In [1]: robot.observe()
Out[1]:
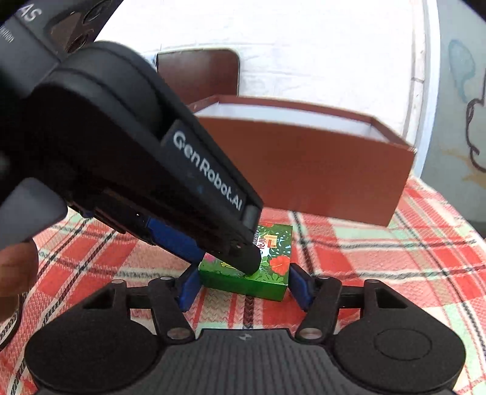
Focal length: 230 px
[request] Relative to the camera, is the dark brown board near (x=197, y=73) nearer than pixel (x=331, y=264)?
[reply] nope
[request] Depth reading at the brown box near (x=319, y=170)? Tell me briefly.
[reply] Close to 21.9 centimetres.
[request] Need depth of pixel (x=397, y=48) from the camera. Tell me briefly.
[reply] Around 37.6 centimetres.
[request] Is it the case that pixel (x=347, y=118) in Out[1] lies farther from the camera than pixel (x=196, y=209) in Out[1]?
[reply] yep
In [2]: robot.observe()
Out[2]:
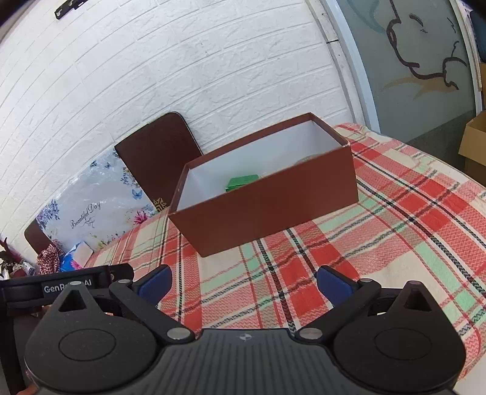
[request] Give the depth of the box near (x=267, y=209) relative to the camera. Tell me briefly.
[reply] The depth is 31.8 centimetres.
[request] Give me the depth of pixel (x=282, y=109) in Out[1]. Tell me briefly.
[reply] Approximately 35.1 centimetres.
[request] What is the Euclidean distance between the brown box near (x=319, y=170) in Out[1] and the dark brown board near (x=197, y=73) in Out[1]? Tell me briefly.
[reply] It comes to 41.7 centimetres.
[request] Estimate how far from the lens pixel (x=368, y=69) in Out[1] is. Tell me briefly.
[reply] 42.8 centimetres.
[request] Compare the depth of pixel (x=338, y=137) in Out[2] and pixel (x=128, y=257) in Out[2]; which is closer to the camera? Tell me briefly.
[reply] It's pixel (x=338, y=137) in Out[2].
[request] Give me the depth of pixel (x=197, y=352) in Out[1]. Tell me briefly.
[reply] 4.9 centimetres from the camera.
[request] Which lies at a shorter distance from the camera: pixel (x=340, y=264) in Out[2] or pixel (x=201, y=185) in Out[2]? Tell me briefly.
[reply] It looks like pixel (x=340, y=264) in Out[2] is nearer.
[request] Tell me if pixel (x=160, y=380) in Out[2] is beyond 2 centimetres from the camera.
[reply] yep
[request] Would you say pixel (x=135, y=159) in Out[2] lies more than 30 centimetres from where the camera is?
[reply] yep
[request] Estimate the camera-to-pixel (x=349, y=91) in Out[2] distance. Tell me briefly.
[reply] 56.0 centimetres.
